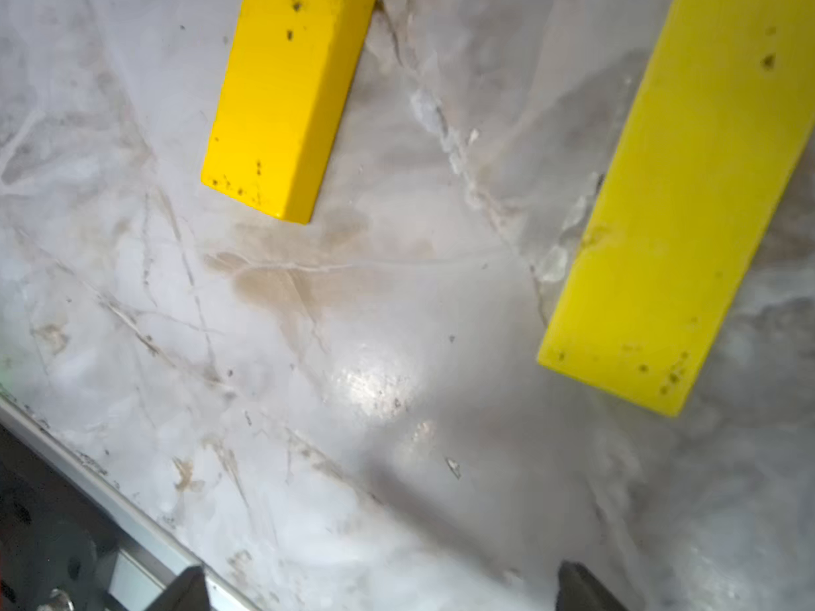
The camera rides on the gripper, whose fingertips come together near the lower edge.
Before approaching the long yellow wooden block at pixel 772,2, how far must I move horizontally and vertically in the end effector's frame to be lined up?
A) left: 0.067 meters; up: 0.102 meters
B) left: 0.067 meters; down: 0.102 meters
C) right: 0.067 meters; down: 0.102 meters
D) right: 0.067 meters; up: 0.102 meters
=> D
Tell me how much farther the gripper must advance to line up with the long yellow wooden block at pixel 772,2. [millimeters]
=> 32 millimeters
